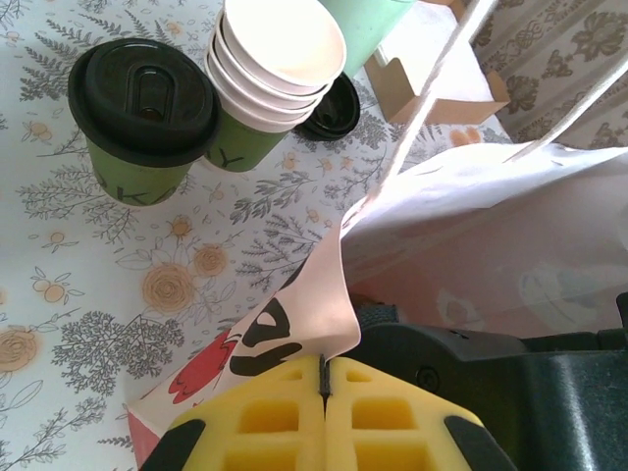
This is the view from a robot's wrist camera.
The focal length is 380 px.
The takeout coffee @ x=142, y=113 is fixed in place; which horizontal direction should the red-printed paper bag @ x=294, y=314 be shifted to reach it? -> Left
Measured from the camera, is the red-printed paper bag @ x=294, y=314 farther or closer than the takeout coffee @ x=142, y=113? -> Closer
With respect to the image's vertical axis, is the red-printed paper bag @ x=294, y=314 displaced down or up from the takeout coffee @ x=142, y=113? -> Down
